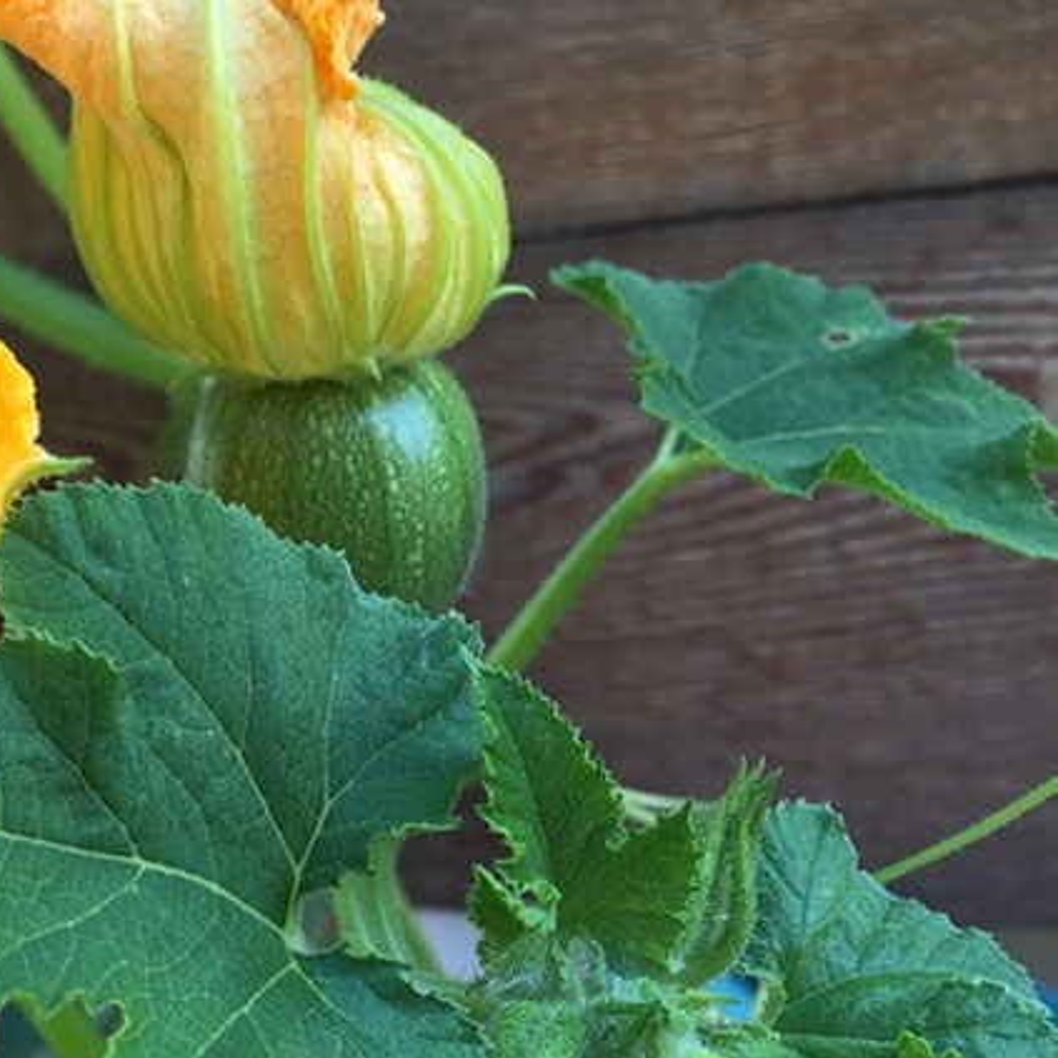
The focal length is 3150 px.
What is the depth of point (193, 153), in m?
0.41
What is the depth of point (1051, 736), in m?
0.63
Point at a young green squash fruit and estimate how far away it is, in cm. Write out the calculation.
Position in the image: (351, 468)
Edges: (173, 401), (483, 521)
Apparent size = √((483 − 173)² + (521 − 401)²) = 332 px
True size ≈ 4.9 cm
Distance from the camera = focal length × true size / apparent size = 3150 × 4.9 / 332 = 46.5 cm
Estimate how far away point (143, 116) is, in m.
0.40
